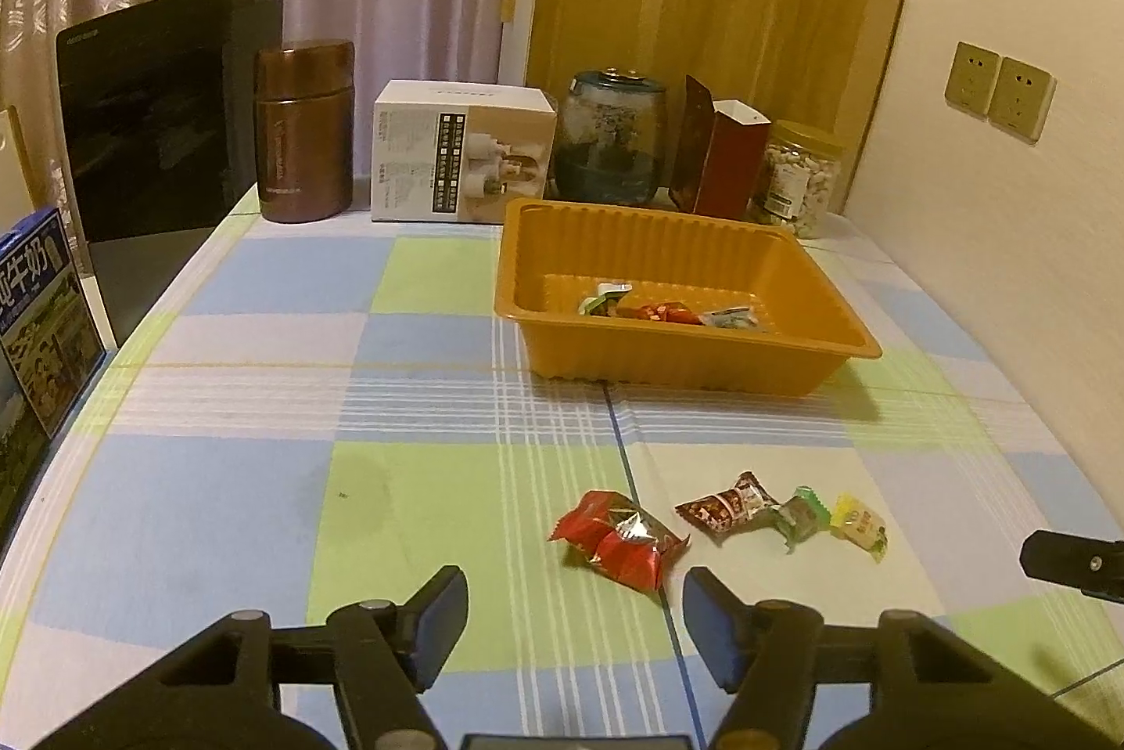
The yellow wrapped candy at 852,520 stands 0.015m high.
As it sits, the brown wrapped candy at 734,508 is 0.020m tall.
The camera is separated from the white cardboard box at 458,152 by 0.521m.
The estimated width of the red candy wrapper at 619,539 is 0.036m.
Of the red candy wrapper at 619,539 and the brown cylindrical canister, the red candy wrapper is less tall.
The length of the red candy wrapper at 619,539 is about 0.054m.
